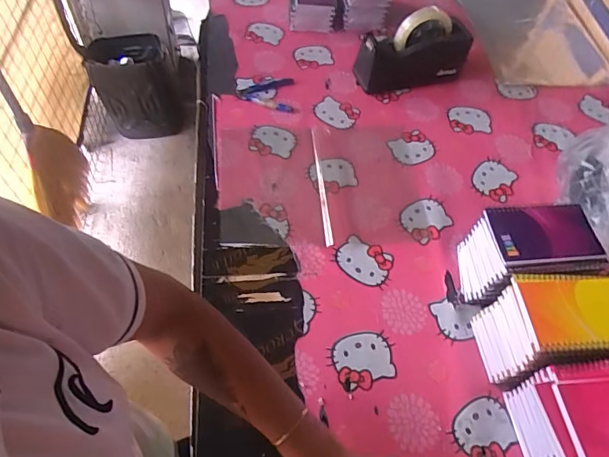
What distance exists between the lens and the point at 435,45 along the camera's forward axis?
892 millimetres

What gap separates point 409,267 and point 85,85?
162.5 cm

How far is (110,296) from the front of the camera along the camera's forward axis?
0.32m

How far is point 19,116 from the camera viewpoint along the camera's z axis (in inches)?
51.38

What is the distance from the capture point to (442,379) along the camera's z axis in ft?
1.95

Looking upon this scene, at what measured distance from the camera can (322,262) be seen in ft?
2.26

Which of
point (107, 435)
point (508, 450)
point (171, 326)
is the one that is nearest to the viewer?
point (107, 435)

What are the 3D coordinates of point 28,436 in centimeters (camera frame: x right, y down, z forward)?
(-13.9, 10.4, 22.2)

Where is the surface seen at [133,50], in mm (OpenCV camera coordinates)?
(-716, -738, 1934)

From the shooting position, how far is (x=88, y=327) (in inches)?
12.24

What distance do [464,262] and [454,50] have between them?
0.46 m

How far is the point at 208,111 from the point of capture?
2.844 feet

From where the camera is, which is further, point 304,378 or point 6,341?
point 304,378

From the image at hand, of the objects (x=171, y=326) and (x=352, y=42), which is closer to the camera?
(x=171, y=326)

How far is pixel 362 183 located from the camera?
0.79 meters

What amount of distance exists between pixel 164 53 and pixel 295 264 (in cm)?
147.4

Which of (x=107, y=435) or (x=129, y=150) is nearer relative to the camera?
(x=107, y=435)

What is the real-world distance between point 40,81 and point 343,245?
130.1cm

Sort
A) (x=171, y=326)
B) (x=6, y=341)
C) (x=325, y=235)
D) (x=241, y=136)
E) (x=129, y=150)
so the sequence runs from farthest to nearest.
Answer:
(x=129, y=150), (x=241, y=136), (x=325, y=235), (x=171, y=326), (x=6, y=341)

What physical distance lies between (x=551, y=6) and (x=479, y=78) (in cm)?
49.3

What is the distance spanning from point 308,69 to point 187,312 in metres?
0.68

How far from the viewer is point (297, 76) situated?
3.075ft

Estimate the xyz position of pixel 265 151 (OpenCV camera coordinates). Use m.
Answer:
(-0.068, -0.134, 0.810)
